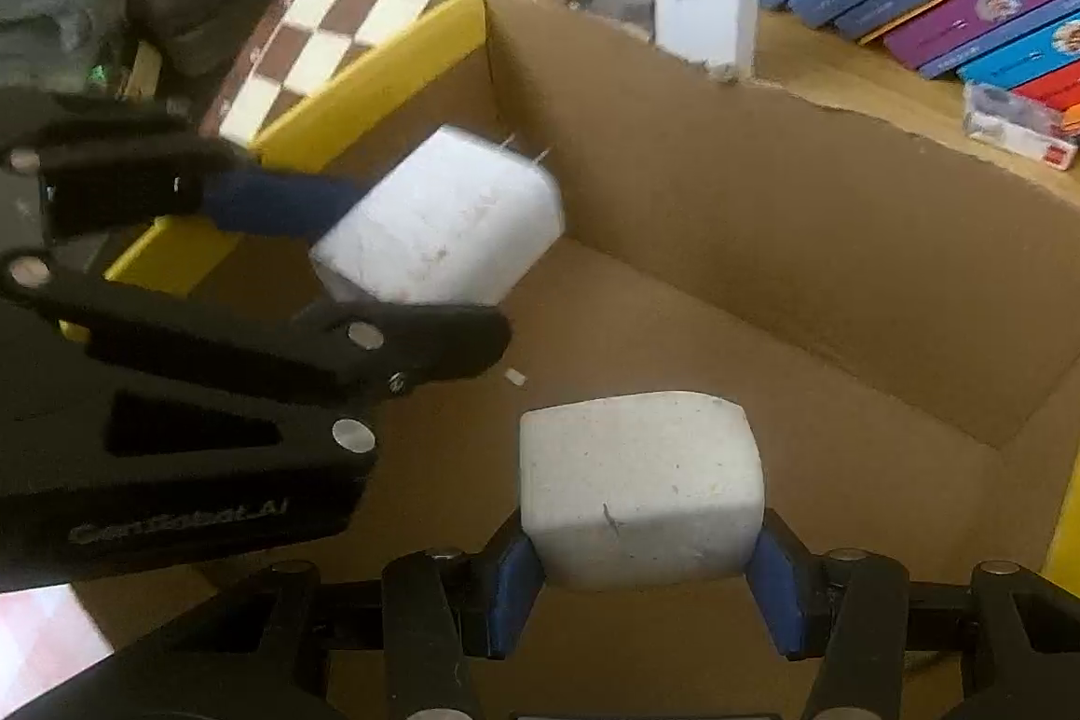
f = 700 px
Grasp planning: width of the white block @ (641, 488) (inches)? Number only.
1.7

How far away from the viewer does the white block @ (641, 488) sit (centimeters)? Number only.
12.4

